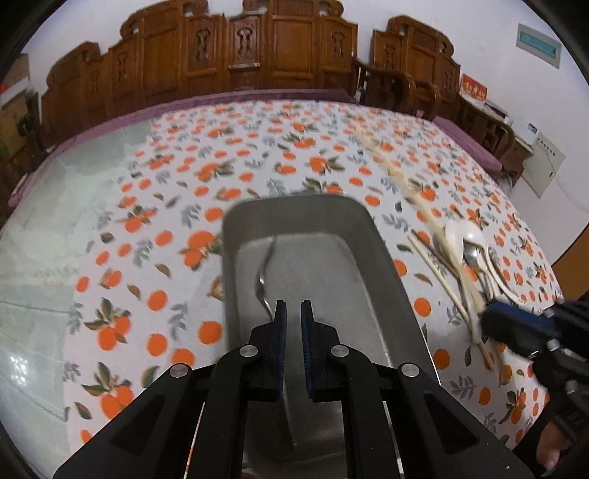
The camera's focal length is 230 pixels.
[request] I'd like the distance from the camera to the spot at (464, 189). Give it in cm. Reply in plain English.
[reply] It's 33.7 centimetres away.
[request] I'd like the distance from the camera to the fork located at (260, 288). Give it in cm. Reply in plain English.
[reply] It's 19.2 centimetres away.
[request] I'd like the distance from the camera to the spot at (235, 221). Give it in cm. Reply in plain English.
[reply] It's 18.3 centimetres away.
